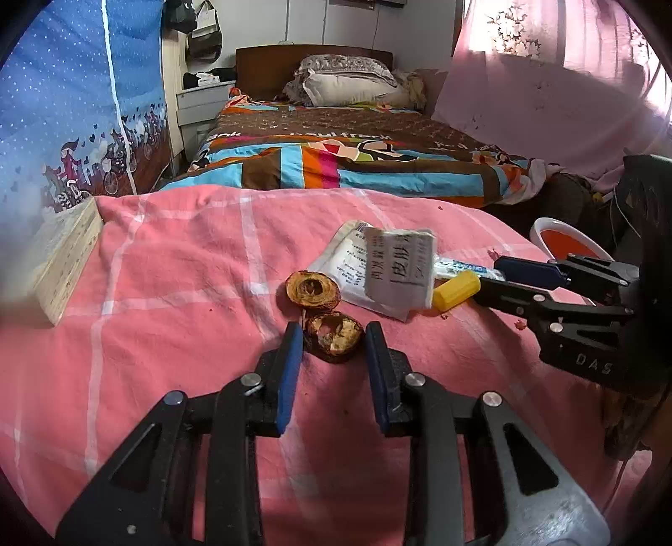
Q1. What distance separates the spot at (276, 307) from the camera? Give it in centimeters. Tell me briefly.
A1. The spot at (276, 307) has a depth from the camera of 13.0 centimeters.

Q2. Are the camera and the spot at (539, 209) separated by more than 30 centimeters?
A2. yep

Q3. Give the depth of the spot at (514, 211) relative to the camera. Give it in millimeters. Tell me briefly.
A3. Relative to the camera, the spot at (514, 211) sits at a depth of 613 millimeters.

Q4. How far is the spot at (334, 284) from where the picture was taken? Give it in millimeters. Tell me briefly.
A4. In camera coordinates, the spot at (334, 284) has a depth of 136 millimeters.

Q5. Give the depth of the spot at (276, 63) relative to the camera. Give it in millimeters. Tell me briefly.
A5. Relative to the camera, the spot at (276, 63) sits at a depth of 1610 millimeters.

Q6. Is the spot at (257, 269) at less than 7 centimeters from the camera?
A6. nope

